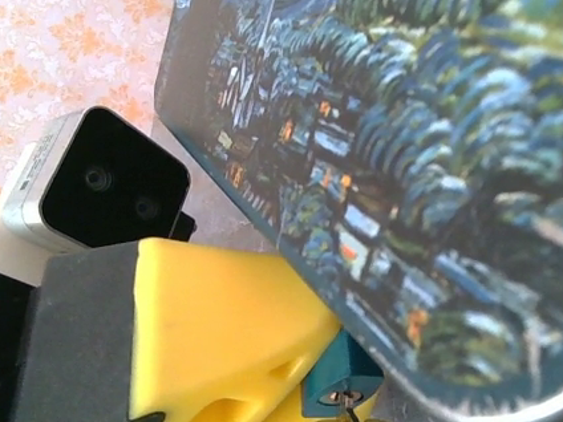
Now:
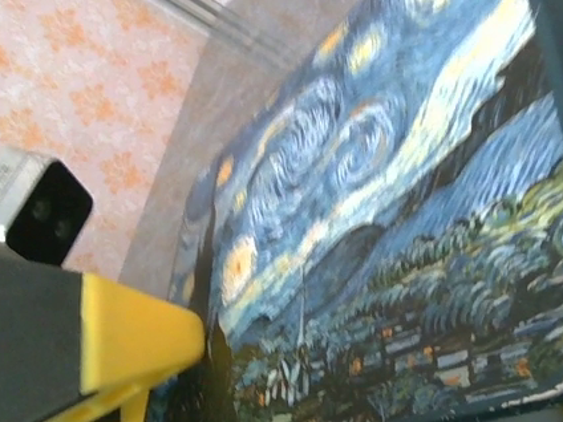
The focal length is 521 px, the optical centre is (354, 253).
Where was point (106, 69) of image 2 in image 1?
out of view
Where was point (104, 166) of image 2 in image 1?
[101, 103]
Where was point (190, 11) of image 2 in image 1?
out of view
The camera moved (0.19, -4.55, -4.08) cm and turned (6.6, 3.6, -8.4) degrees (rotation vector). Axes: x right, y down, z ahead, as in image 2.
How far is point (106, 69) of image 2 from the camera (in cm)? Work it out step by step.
Same point in image 1: out of view, so can't triangulate
Depth by eye ≈ 68.1 cm
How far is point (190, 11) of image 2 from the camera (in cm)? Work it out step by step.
Same point in image 1: out of view, so can't triangulate
Depth by eye ≈ 72.3 cm
